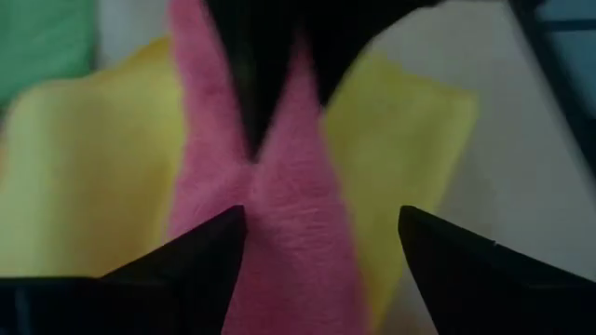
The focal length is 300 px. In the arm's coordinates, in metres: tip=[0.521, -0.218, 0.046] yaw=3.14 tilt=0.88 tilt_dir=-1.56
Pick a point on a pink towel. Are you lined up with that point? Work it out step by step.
Pink towel: pixel (296, 298)
Going straight down, the gripper lands at: (328, 223)
Gap right in the picture ≈ -0.012 m
Gap up in the picture ≈ -0.024 m
Picture right, in the arm's axes = (cos(yaw), sin(yaw)) = (cos(3.14), sin(3.14)) = (-1.000, 0.002)
Picture up, in the arm's axes = (-sin(yaw), cos(yaw)) = (-0.002, -1.000)
Move = gap right × picture right + gap up × picture up = -0.012 × (-1.000, 0.002) + (-0.024) × (-0.002, -1.000) = (0.012, 0.024) m
Target = tip + move = (0.521, -0.218) + (0.012, 0.024) = (0.533, -0.194) m
Distance to move = √(0.012² + 0.024²) = 0.027 m
Lined up (within 0.02 m)? 0.027 ≥ 0.02, so no
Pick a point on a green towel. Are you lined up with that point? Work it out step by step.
Green towel: pixel (47, 26)
Going straight down, the gripper lands at: (328, 223)
Gap right in the picture ≈ -0.184 m
Gap up in the picture ≈ 0.150 m
Picture right, in the arm's axes = (cos(yaw), sin(yaw)) = (cos(3.14), sin(3.14)) = (-1.000, 0.002)
Picture up, in the arm's axes = (-sin(yaw), cos(yaw)) = (-0.002, -1.000)
Move = gap right × picture right + gap up × picture up = -0.184 × (-1.000, 0.002) + 0.150 × (-0.002, -1.000) = (0.184, -0.150) m
Target = tip + move = (0.521, -0.218) + (0.184, -0.150) = (0.705, -0.368) m
Distance to move = √(0.184² + (-0.150)²) = 0.237 m
Lined up (within 0.02 m)? 0.237 ≥ 0.02, so no
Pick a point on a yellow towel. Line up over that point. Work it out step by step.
Yellow towel: pixel (398, 122)
Going straight down, the gripper lands at: (328, 223)
Gap right in the picture ≈ 0.045 m
Gap up in the picture ≈ 0.071 m
Picture right, in the arm's axes = (cos(yaw), sin(yaw)) = (cos(3.14), sin(3.14)) = (-1.000, 0.002)
Picture up, in the arm's axes = (-sin(yaw), cos(yaw)) = (-0.002, -1.000)
Move = gap right × picture right + gap up × picture up = 0.045 × (-1.000, 0.002) + 0.071 × (-0.002, -1.000) = (-0.045, -0.071) m
Target = tip + move = (0.521, -0.218) + (-0.045, -0.071) = (0.476, -0.289) m
Distance to move = √((-0.045)² + (-0.071)²) = 0.084 m
Lined up already (within 0.02 m)? 0.084 ≥ 0.02, so no
